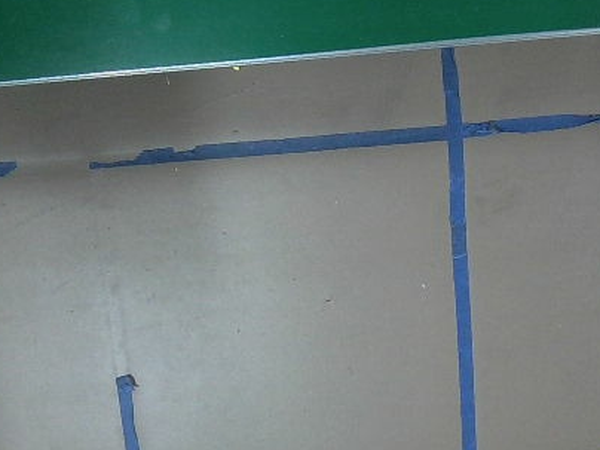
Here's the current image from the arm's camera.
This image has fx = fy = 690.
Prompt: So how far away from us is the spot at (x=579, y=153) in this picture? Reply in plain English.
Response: The spot at (x=579, y=153) lies at roughly 45.1 cm from the camera.

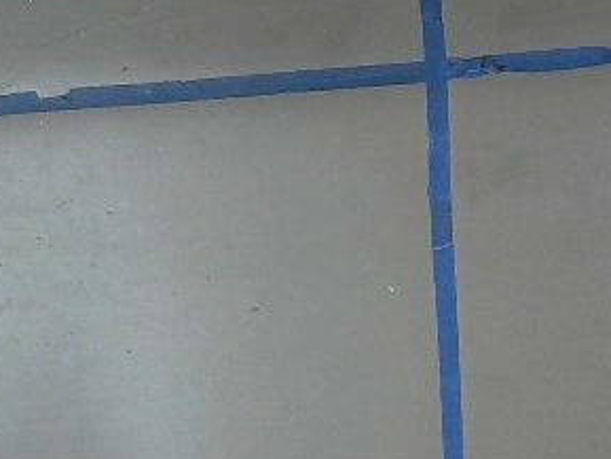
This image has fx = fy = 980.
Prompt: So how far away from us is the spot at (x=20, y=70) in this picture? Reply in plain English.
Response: The spot at (x=20, y=70) lies at roughly 46.9 cm from the camera.

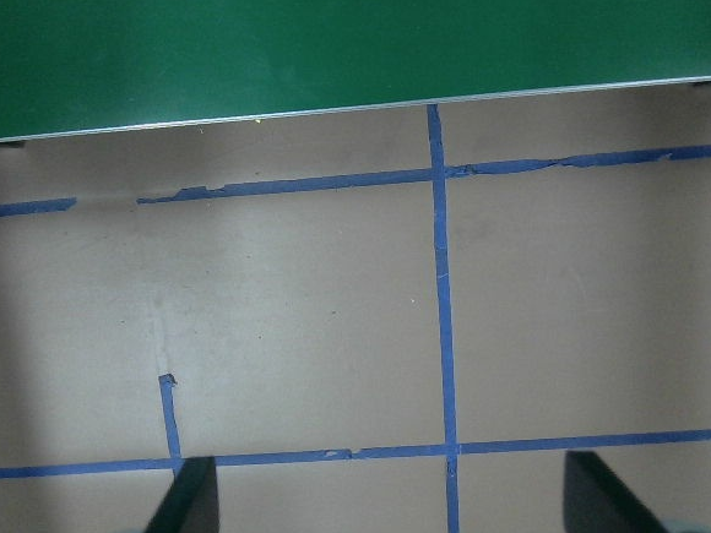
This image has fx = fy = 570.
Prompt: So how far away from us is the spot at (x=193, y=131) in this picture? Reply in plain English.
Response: The spot at (x=193, y=131) lies at roughly 46.3 cm from the camera.

